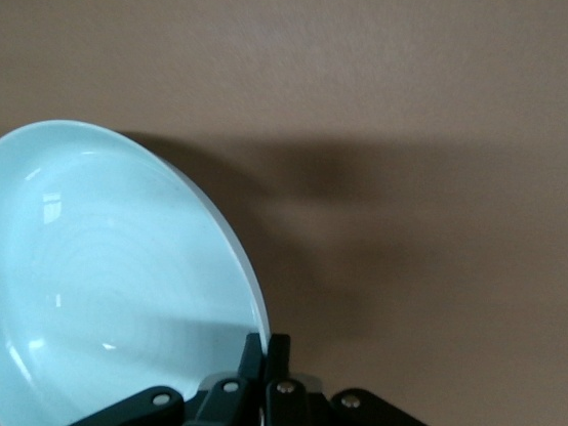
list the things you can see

a pale round dish, black gripper fingers, a tan surface

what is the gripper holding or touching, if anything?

the rim of a pale dish

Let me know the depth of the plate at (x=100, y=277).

193 millimeters

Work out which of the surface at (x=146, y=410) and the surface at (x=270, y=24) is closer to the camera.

the surface at (x=146, y=410)

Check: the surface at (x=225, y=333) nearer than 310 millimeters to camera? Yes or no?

yes

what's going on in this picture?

black gripper fingers are at the rim of a shiny, pale bluish-white round dish, with a plain tan surface behind it and shadows falling to the right.

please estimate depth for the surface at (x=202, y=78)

191 millimeters

